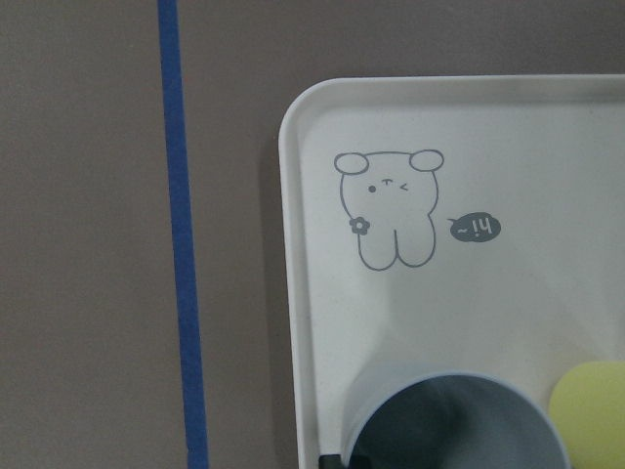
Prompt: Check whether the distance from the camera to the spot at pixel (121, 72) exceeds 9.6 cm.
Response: Yes.

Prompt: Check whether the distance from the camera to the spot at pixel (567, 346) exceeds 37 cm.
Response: No.

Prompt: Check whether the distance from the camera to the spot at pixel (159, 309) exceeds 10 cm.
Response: Yes.

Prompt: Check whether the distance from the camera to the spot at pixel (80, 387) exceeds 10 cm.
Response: Yes.

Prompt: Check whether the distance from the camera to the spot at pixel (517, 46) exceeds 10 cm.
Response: Yes.

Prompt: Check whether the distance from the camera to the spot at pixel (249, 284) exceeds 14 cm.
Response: Yes.

